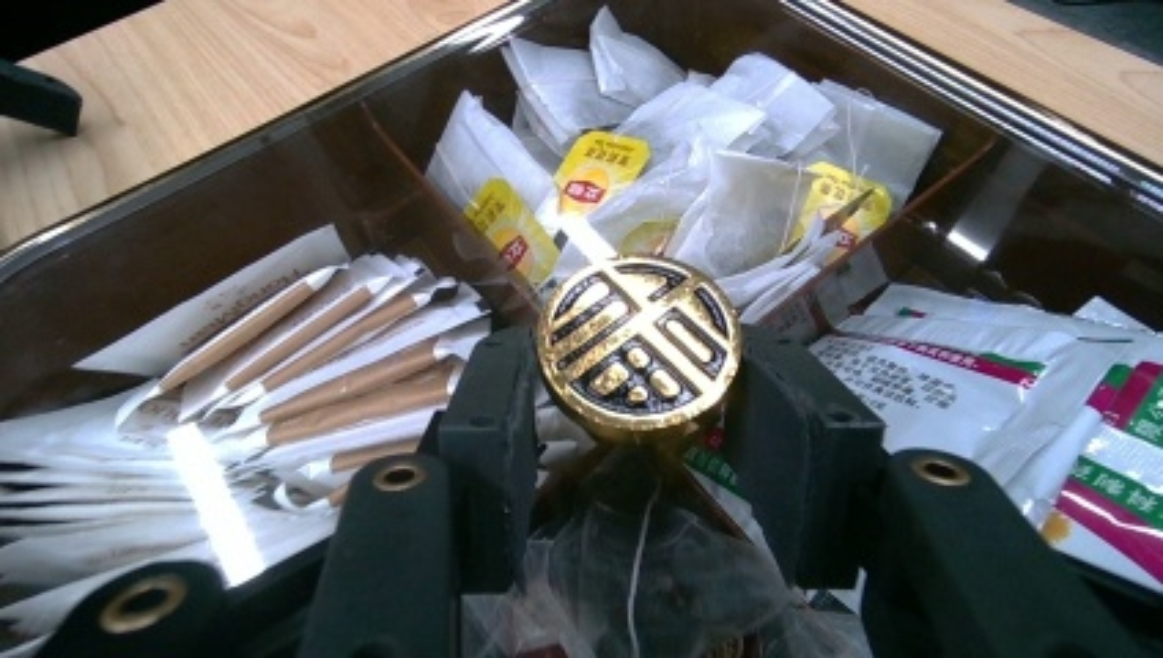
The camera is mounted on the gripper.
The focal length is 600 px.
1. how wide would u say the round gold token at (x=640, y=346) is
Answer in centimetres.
I'd say 3.0 cm.
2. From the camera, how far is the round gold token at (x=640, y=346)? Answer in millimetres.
Depth: 92 mm.
